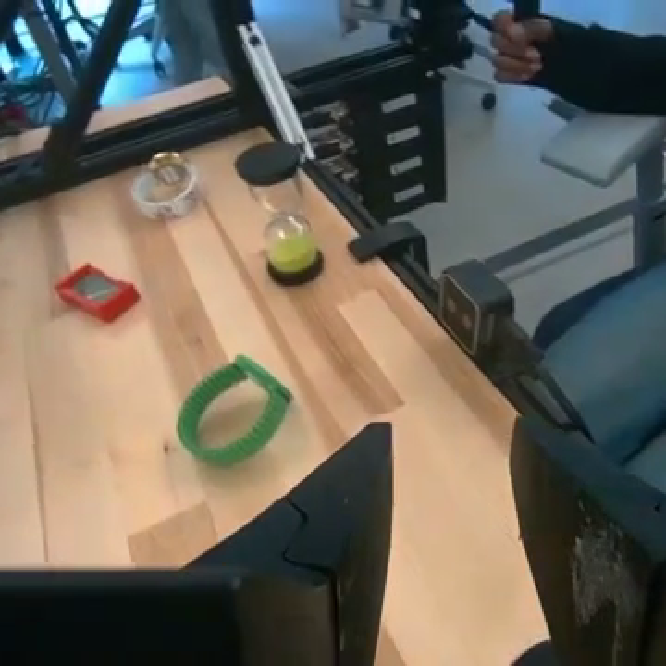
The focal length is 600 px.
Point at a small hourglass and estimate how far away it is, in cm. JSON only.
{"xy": [271, 160], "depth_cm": 42.0}
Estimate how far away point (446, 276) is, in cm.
38.6
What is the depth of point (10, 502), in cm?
35.7
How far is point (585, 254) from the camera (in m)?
1.668
